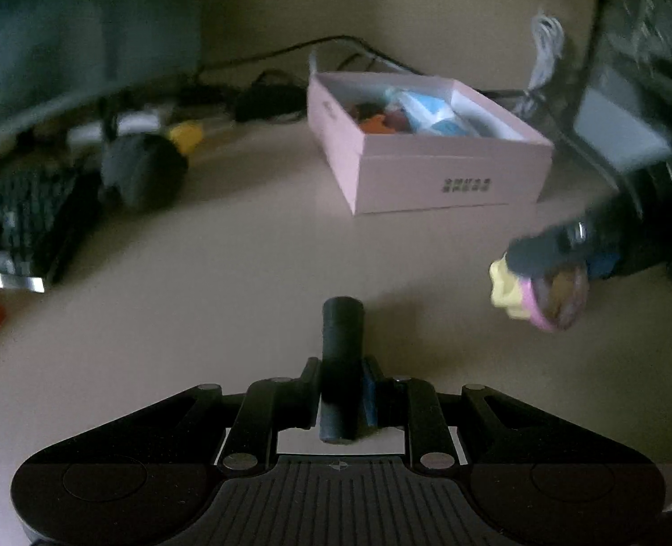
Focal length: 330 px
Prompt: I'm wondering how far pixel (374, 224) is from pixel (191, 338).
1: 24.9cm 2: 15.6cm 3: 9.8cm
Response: 2

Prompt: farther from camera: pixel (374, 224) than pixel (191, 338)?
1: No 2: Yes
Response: 2

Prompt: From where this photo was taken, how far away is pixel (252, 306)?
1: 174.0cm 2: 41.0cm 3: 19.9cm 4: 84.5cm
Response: 3

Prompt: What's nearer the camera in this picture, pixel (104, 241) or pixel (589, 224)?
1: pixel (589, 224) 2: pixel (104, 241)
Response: 1

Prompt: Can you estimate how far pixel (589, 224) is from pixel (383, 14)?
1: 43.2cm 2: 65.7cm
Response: 1

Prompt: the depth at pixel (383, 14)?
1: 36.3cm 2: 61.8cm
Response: 1

